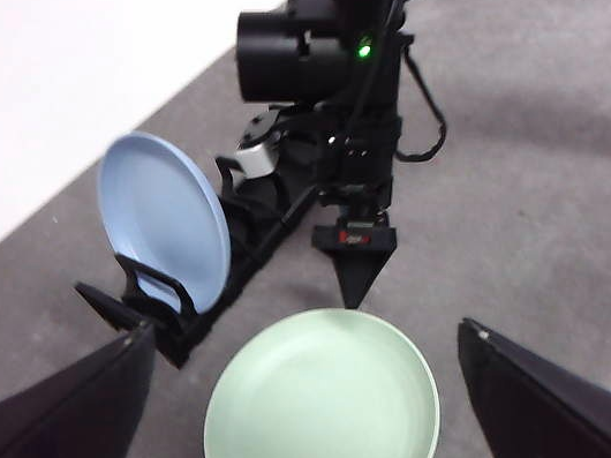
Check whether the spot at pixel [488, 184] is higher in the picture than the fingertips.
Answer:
Yes.
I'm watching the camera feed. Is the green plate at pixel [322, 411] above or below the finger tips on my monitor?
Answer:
The green plate at pixel [322, 411] appears below the finger tips in the picture.
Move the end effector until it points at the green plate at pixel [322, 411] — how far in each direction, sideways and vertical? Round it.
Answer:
Before approaching the green plate at pixel [322, 411], the arm must first move 1 cm to the right and 24 cm down.
